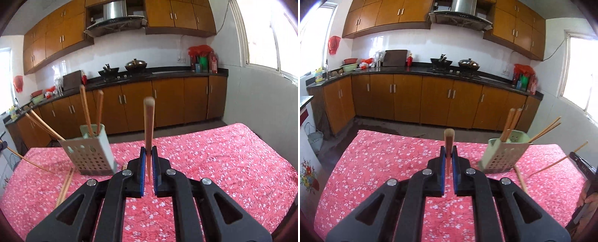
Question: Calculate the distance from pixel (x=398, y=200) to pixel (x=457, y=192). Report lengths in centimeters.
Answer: Around 4 cm

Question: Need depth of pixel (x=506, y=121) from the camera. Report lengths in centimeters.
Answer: Around 165 cm

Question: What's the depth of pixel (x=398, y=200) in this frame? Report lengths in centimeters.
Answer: Around 6 cm

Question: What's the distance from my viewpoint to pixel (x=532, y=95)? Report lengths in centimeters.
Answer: Around 145 cm

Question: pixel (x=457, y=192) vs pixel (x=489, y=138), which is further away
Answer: Pixel (x=489, y=138)

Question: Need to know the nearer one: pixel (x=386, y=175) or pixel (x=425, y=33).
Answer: Pixel (x=386, y=175)

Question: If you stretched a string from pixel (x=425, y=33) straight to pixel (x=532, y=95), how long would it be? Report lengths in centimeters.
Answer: Around 200 cm

